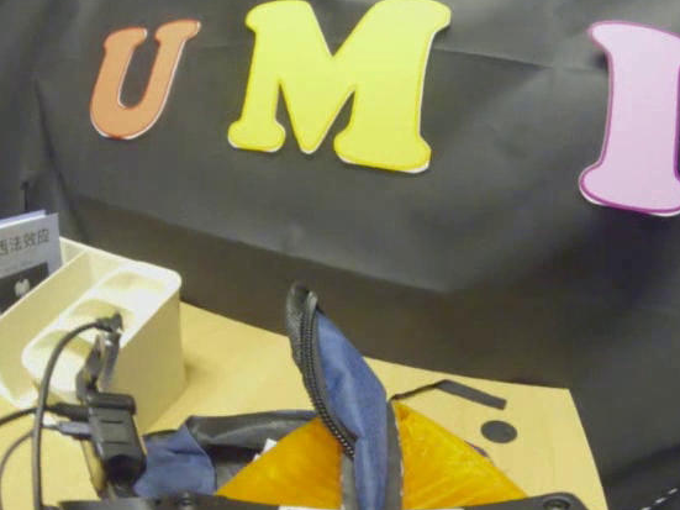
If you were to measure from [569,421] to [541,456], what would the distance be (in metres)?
0.114

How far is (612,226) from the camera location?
18.00 inches

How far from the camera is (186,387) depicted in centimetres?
55.3

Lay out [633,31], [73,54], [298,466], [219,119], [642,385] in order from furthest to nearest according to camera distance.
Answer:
[73,54] > [219,119] > [642,385] > [633,31] > [298,466]

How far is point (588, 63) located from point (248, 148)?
0.558m

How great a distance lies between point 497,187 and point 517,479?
45.4 cm

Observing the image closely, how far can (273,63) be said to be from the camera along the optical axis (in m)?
0.615

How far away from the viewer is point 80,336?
0.400 meters

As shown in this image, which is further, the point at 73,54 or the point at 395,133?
the point at 73,54

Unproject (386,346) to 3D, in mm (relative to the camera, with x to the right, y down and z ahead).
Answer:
(79, 175, 673)

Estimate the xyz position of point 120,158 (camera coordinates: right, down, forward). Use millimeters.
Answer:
(-488, -240, 781)

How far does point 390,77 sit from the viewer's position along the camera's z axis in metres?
0.544

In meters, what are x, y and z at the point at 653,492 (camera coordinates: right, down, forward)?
(0.623, 0.551, 0.487)

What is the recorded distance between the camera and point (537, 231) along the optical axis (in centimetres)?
50.7

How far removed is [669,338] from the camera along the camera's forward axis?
0.458 meters

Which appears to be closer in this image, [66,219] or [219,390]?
[219,390]

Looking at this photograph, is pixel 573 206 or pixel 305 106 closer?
pixel 573 206

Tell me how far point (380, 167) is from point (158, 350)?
419 millimetres

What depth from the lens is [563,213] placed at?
484 mm

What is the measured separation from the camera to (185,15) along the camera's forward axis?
0.658 metres

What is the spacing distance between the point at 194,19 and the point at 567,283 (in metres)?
0.866

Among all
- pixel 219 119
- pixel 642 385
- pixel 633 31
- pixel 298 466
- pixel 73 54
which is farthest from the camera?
pixel 73 54

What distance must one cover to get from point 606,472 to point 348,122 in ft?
2.811
